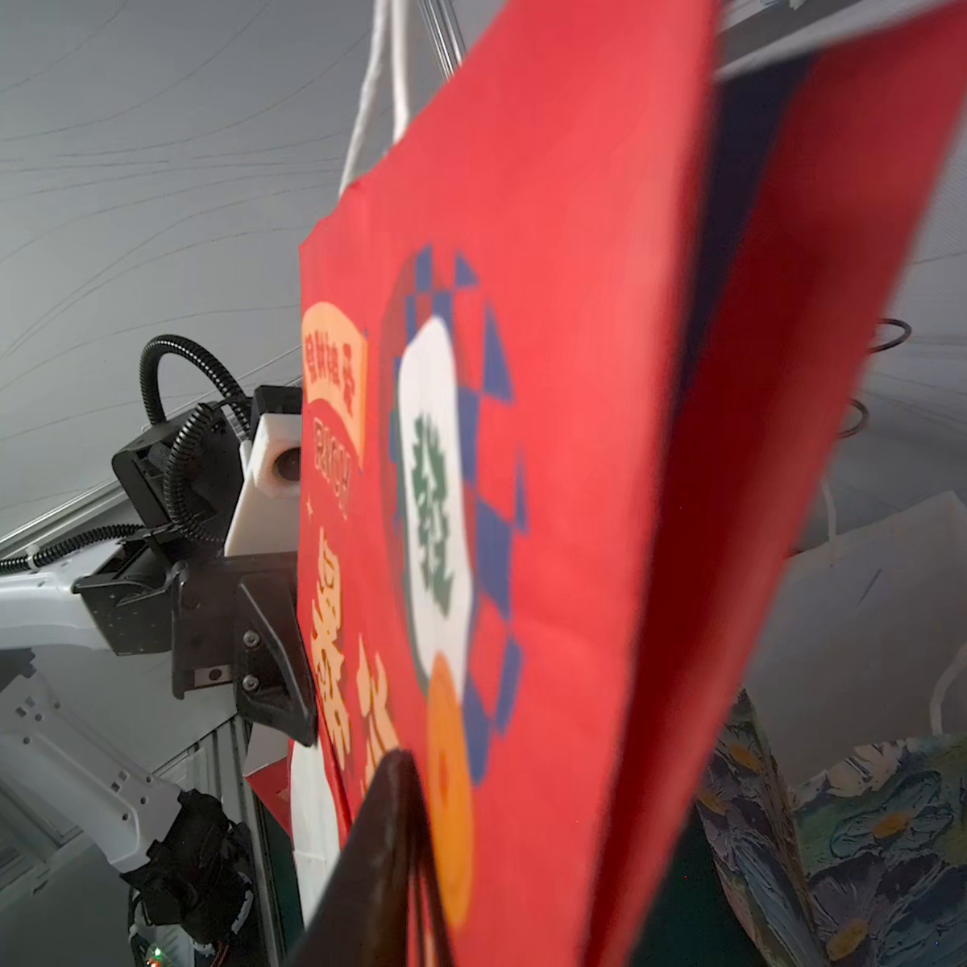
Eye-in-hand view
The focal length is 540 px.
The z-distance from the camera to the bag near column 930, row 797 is 25.9 centimetres.
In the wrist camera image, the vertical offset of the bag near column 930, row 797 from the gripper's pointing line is 15.8 centimetres down.
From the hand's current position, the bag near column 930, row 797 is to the right.
